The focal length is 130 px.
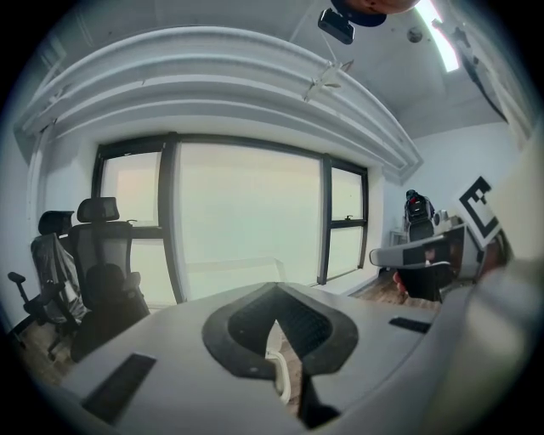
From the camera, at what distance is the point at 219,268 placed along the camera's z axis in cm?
117.8

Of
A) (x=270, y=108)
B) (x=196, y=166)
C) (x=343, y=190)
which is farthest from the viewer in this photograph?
(x=343, y=190)

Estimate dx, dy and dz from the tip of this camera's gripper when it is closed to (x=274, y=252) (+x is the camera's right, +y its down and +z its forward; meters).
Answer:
(-0.001, 0.332, 1.276)

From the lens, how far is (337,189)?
1657 millimetres

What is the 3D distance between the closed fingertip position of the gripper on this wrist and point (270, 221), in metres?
1.241

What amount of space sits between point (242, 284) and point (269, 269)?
336 millimetres

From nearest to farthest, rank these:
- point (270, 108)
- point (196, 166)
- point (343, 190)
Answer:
point (270, 108), point (196, 166), point (343, 190)

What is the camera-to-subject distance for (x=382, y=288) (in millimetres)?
1415

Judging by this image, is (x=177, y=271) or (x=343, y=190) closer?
(x=177, y=271)

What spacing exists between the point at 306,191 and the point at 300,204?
0.179 meters

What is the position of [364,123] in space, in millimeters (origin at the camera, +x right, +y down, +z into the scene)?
(984, -1037, 1043)

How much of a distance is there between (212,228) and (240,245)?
33.2cm

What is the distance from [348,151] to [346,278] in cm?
177.5

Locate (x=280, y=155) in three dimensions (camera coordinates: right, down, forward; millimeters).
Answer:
(73, -700, 1356)

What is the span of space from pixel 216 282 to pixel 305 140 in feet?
5.714

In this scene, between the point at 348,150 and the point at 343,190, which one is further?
the point at 343,190

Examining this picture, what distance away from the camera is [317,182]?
61.01 inches

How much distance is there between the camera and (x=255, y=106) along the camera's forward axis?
2.897 feet

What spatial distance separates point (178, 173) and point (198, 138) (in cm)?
38.9

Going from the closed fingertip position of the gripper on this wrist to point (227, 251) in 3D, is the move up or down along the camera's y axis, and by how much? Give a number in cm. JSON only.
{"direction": "down", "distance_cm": 28.3}

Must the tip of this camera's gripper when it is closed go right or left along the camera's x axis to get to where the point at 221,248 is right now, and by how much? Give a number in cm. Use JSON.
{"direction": "left", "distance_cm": 52.4}

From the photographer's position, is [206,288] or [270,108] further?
[206,288]

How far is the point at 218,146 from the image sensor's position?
3.664 feet

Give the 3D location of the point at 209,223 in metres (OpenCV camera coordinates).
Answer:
(-0.611, 0.056, 1.132)

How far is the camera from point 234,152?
117.6cm

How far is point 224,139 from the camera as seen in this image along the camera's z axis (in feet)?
3.580

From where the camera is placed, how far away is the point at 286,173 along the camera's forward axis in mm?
1389
